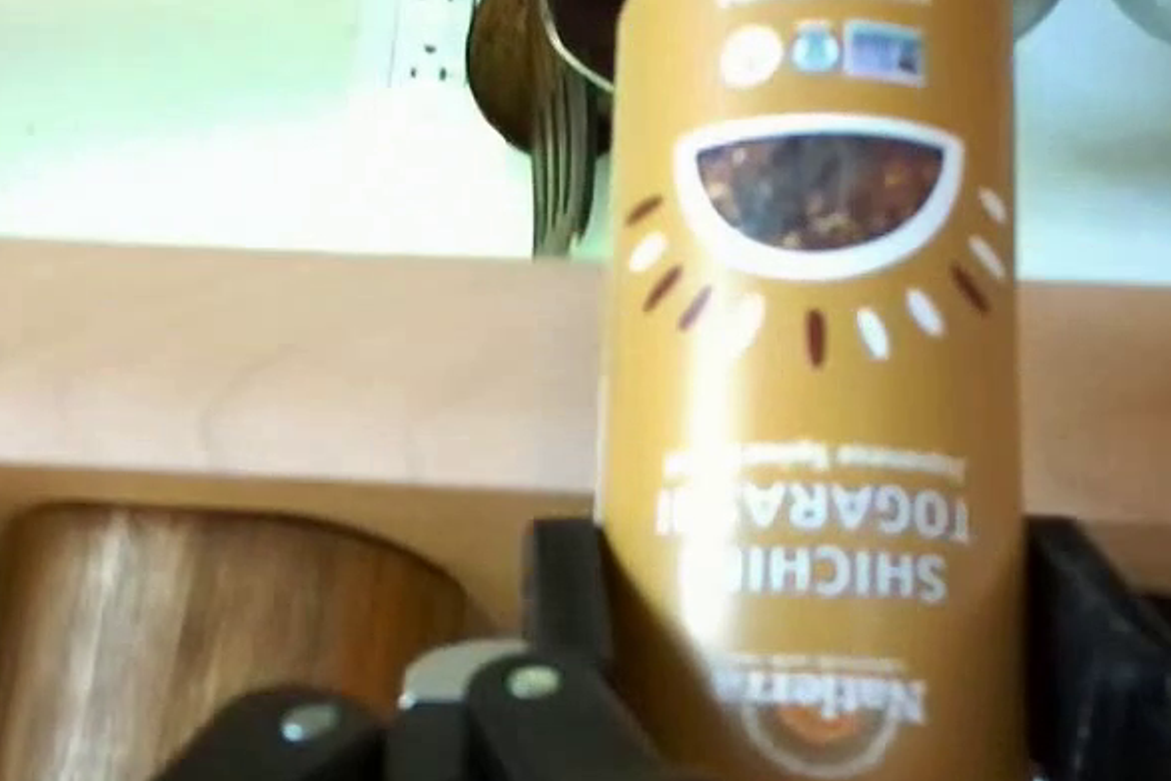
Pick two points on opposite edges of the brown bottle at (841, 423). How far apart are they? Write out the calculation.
True size ≈ 4.5 cm
Endpoints: (598, 430), (1019, 419)
Size in the image = √((1019 − 598)² + (430 − 419)²) = 421 px
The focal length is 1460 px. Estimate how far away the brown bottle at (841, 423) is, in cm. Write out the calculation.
Depth = focal length × true size / size in the image = 1460 × 4.5 / 421 = 15.6 cm
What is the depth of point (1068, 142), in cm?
60.1
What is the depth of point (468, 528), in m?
0.257
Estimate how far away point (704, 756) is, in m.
0.142
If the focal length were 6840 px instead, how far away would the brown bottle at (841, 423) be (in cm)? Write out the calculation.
Depth = focal length × true size / size in the image = 6840 × 4.5 / 421 = 73.1 cm
